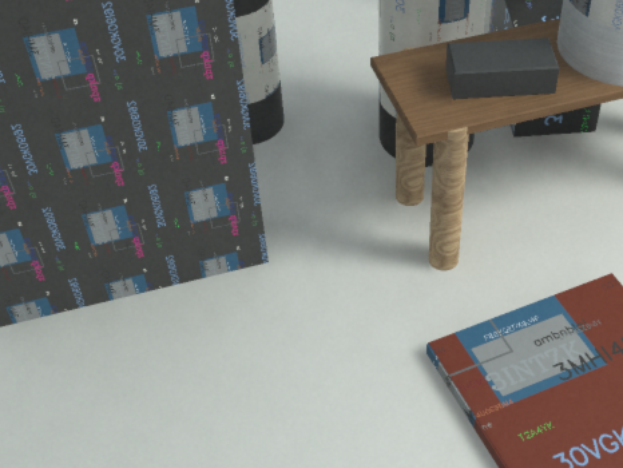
**From the camera, how far is the book at pixel (618, 449)?**
0.552 m

**The book at pixel (618, 449) and the block at pixel (502, 68): distance?**
0.239 m

**Would you say pixel (254, 56) is behind the block at pixel (502, 68), depth-wise, from the camera's view?**
yes

**What is the distance between pixel (375, 444) and pixel (59, 167), measured point to point?**
0.247 m

**Compare the depth of pixel (233, 257) and pixel (59, 167); which is closer to the camera?**
pixel (59, 167)

